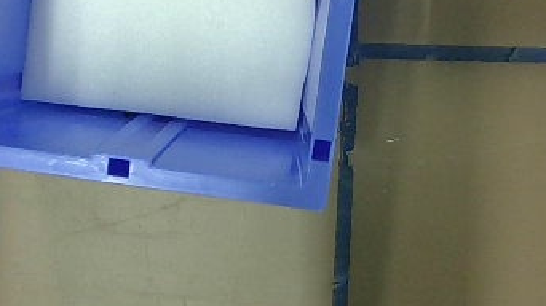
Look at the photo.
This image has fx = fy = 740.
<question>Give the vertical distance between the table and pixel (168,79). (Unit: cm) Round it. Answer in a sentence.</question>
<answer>Its height is 3 centimetres.</answer>
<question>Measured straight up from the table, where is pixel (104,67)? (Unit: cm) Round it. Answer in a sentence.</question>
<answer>It's 3 centimetres up.</answer>
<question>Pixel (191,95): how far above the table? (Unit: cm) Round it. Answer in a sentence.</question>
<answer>Its height is 3 centimetres.</answer>
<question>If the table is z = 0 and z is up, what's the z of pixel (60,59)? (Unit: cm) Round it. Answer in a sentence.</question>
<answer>It's 3 centimetres up.</answer>
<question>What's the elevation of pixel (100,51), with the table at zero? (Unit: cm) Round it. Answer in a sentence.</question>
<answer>It's 3 centimetres up.</answer>
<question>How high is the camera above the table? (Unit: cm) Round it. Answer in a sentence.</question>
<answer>The camera is at 48 centimetres.</answer>
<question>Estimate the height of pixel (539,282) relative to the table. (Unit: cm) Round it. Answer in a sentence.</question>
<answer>Its height is 0 centimetres.</answer>
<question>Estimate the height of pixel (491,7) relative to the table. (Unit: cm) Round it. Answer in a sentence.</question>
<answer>It's 0 centimetres up.</answer>
